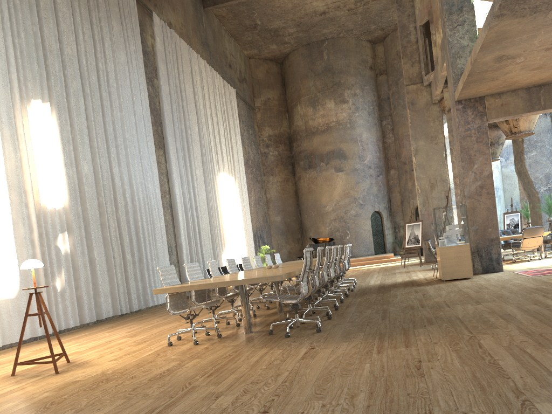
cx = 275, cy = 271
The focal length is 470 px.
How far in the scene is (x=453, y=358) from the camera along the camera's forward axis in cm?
376

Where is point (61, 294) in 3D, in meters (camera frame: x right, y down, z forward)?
(-4.07, 0.45, 9.00)

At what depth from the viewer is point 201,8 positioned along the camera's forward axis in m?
18.9

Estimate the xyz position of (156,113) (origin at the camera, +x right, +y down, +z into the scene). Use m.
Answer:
(-3.54, -4.67, 14.03)

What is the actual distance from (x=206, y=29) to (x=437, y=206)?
11622 millimetres

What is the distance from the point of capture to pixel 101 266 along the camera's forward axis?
33.7ft

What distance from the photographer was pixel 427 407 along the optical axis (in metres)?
2.74

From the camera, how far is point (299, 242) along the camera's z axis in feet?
87.3

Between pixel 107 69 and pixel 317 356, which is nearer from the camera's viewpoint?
pixel 317 356

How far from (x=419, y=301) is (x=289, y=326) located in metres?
2.70

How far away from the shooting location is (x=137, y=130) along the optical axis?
12.4 metres

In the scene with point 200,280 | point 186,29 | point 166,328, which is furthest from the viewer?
point 186,29

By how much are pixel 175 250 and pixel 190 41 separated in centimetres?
839

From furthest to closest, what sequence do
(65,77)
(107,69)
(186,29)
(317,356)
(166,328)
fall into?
(186,29) → (107,69) → (65,77) → (166,328) → (317,356)

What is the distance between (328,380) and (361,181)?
2189cm

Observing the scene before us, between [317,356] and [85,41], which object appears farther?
[85,41]

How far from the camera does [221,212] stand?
59.2 ft

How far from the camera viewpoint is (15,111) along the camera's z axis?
27.5 ft

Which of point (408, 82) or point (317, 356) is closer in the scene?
point (317, 356)

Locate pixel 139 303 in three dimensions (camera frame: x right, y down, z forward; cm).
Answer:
(-334, 80, 1162)

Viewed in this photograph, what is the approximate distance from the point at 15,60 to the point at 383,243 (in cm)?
1968

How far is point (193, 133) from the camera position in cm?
1618

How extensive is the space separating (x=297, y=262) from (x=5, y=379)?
6674 mm
